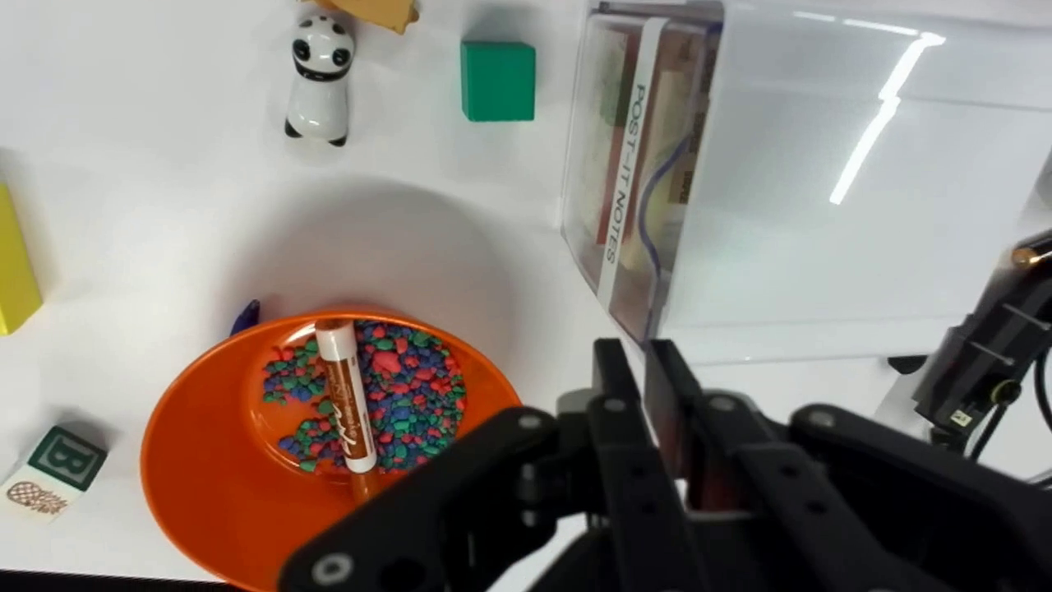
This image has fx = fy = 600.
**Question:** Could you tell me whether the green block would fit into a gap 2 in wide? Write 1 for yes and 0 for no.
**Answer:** 1

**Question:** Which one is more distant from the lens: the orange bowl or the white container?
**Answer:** orange bowl

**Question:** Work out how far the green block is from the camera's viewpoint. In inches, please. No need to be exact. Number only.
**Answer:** 10

